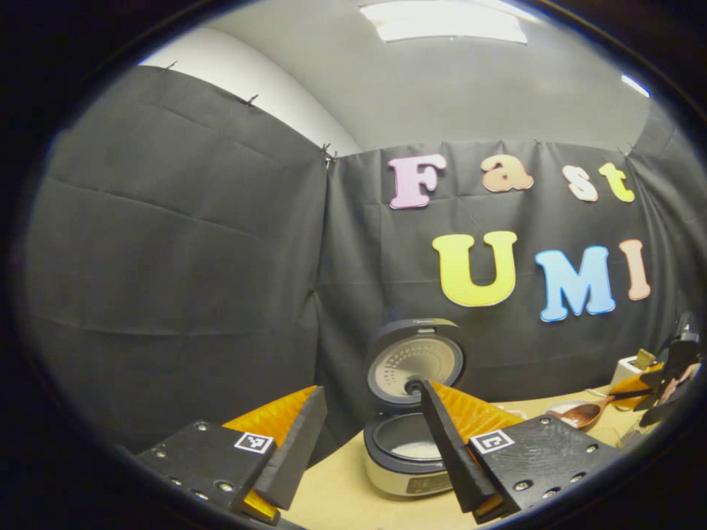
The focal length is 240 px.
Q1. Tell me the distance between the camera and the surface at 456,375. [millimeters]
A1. 452 mm.

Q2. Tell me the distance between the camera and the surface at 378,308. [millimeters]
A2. 957 mm.

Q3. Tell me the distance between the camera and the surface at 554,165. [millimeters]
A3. 733 mm.

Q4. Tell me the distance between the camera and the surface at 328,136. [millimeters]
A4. 2502 mm.

